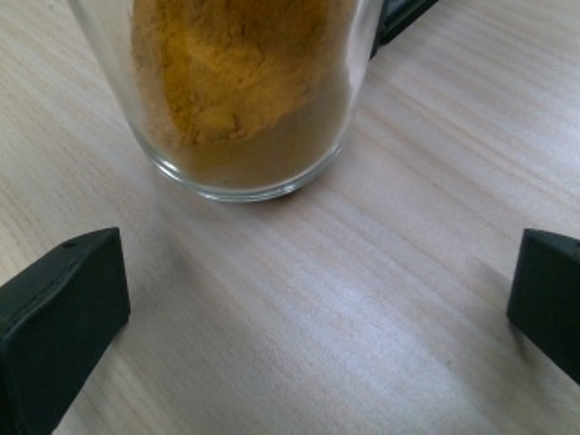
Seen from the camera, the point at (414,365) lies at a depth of 119 mm.
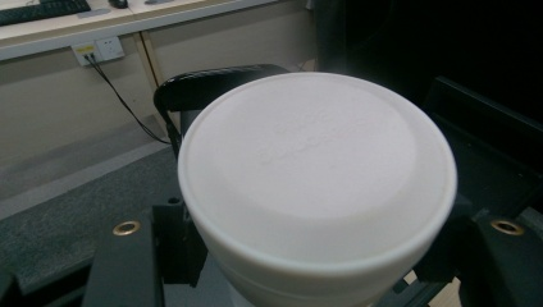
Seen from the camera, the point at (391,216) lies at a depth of 62 mm.
